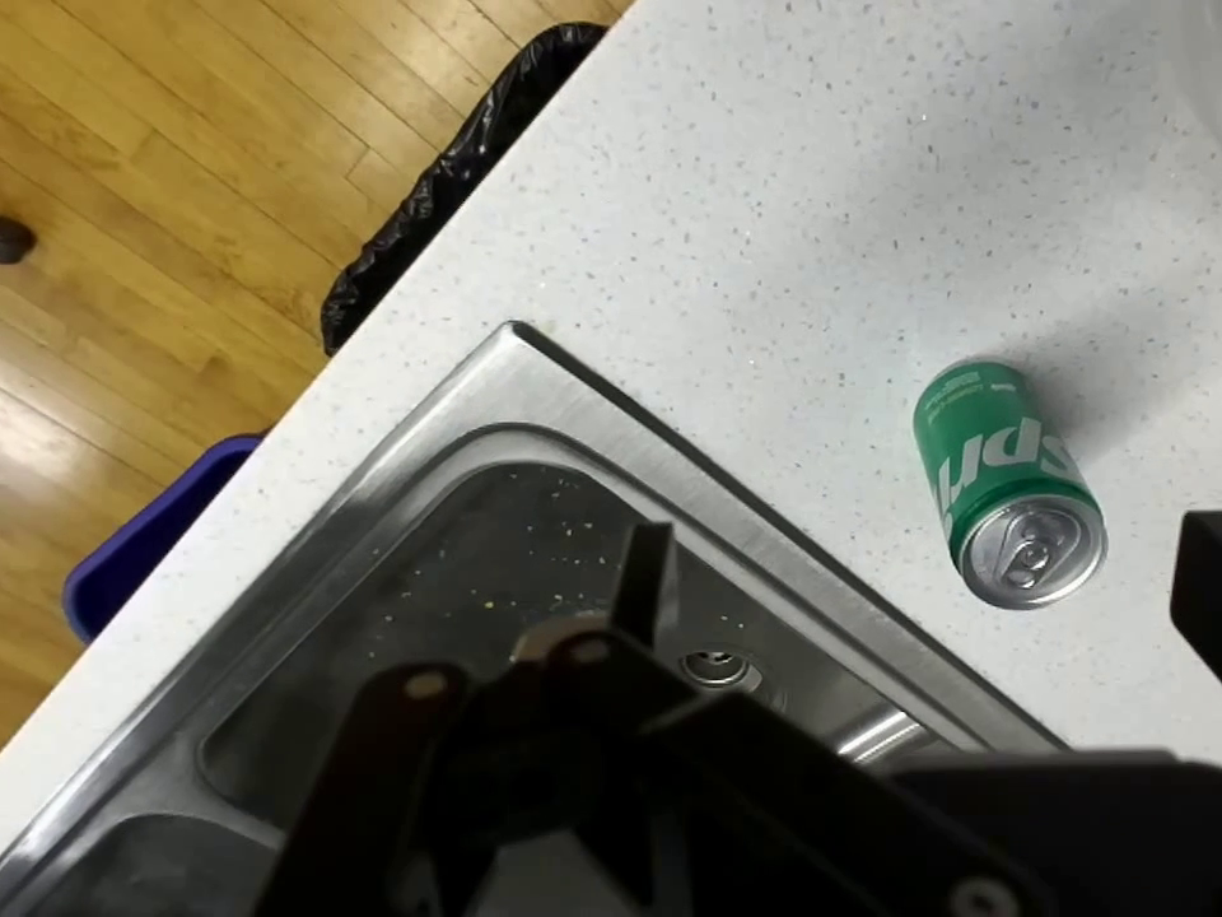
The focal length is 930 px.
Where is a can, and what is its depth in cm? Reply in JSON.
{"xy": [1024, 524], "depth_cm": 34.7}
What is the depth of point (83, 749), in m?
0.560
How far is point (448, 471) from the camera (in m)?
0.448
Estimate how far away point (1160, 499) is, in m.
0.459
